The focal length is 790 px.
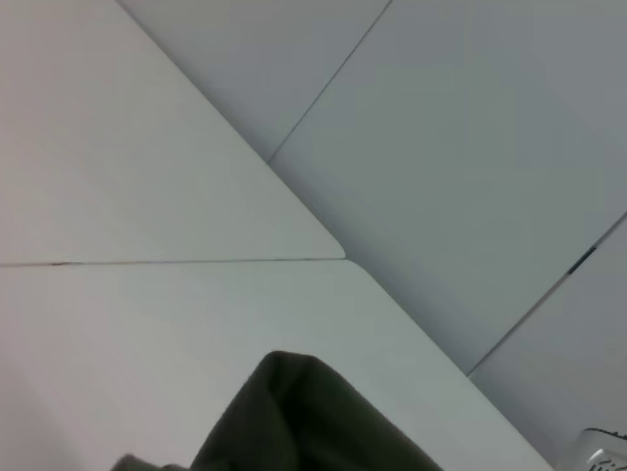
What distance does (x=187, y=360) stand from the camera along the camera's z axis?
582 mm

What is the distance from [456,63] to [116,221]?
0.491 meters

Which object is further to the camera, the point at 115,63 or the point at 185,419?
the point at 115,63

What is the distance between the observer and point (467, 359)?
97.5 centimetres

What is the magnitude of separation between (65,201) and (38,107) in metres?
0.153

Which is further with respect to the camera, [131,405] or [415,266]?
[415,266]

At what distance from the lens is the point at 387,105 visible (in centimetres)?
101.9

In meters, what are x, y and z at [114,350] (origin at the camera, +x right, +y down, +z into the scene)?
(-0.133, 0.077, 0.537)

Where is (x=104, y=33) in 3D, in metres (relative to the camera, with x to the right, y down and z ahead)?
(-0.272, -0.265, 1.060)

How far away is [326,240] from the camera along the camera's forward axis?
98.9 centimetres

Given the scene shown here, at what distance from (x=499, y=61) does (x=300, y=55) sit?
277 millimetres

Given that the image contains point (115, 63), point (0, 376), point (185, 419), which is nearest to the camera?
point (0, 376)

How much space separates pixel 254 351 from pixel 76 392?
0.198 metres

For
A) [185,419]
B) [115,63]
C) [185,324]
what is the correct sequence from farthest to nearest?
1. [115,63]
2. [185,324]
3. [185,419]

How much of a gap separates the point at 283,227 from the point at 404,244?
0.576 ft

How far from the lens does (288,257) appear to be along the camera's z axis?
0.862 meters

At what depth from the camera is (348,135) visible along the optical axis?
1047 mm

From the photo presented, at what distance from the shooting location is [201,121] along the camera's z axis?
1035 mm

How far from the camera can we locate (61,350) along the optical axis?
19.87 inches

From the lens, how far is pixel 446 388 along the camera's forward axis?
2.812 feet

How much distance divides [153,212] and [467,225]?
0.408m

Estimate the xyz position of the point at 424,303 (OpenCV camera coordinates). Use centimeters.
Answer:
(14.0, 8.6, 100.0)

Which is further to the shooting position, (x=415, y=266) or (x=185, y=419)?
(x=415, y=266)
